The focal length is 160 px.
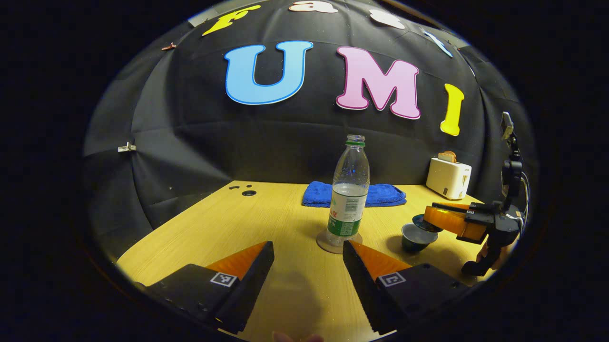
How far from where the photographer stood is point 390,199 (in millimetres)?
434

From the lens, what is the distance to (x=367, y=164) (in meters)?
0.225

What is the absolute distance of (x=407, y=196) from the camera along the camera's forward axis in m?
0.492

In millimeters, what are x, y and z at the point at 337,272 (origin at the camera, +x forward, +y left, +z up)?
(200, -48, -183)

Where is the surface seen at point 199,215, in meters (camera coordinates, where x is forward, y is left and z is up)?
(0.339, 0.307, -0.134)

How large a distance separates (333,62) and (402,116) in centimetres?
33.9

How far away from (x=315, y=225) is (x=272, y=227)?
100 mm

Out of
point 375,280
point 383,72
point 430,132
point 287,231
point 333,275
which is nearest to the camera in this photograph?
point 375,280

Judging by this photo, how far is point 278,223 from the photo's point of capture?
1.145 ft

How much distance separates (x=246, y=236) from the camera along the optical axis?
28.6 centimetres

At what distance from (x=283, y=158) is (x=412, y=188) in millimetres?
572

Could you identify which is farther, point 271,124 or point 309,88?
point 271,124

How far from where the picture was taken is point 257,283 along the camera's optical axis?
86 millimetres

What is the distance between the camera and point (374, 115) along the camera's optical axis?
18.69 inches

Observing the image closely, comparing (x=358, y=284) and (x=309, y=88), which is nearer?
(x=358, y=284)

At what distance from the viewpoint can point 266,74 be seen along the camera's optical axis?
40.6cm

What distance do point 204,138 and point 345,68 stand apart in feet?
2.017

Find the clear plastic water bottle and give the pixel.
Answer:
[348, 194]
